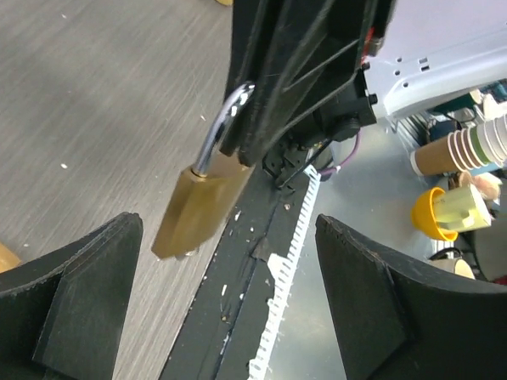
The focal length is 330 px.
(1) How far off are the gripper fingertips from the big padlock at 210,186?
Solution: 1.7cm
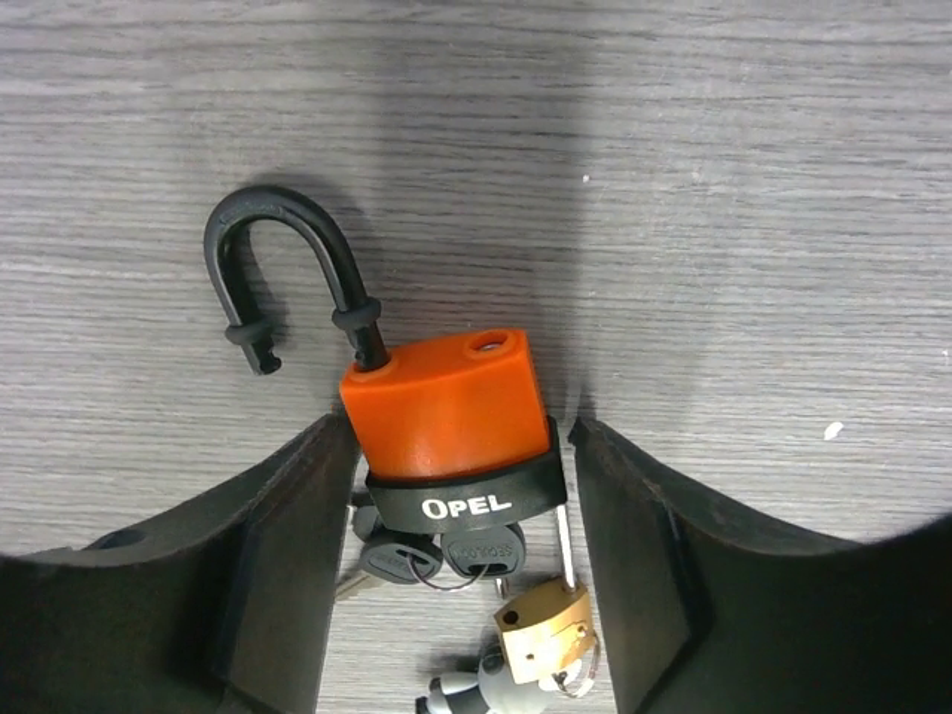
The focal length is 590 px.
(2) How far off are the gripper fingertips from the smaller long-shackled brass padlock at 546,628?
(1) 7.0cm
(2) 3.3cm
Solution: 1
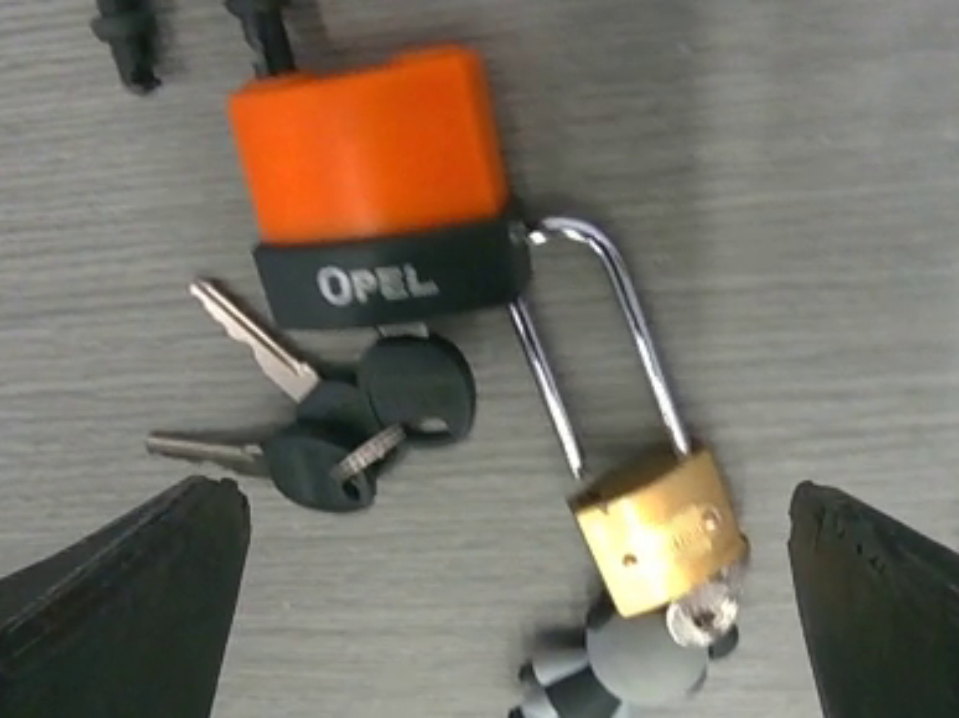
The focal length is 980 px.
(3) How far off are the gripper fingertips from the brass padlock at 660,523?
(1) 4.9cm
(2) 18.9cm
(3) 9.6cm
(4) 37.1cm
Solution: 1
